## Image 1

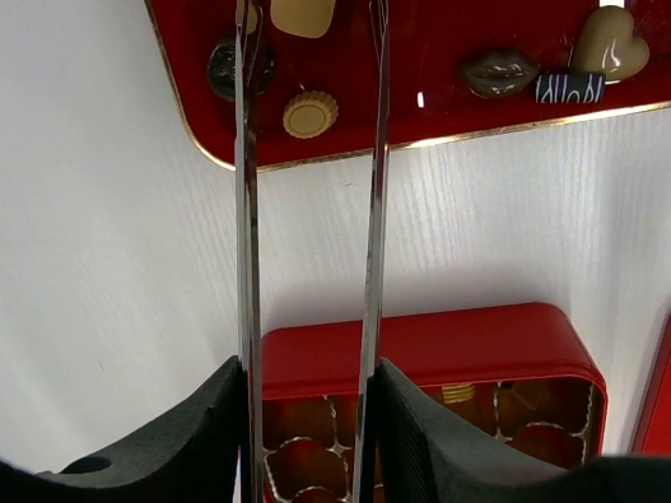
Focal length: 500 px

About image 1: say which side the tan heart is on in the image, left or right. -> right
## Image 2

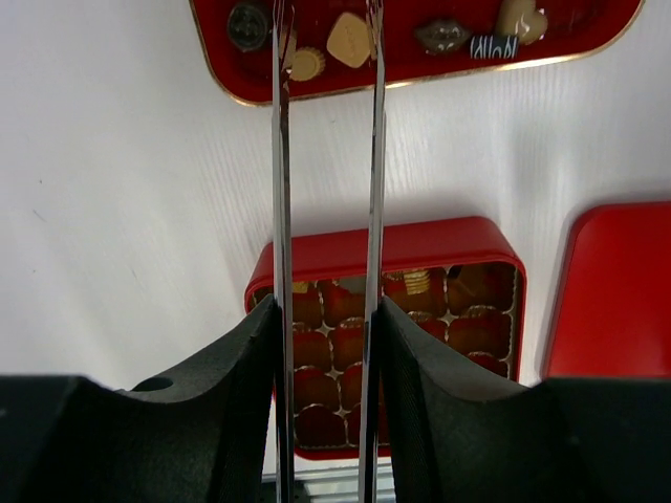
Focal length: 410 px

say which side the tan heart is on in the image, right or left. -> right
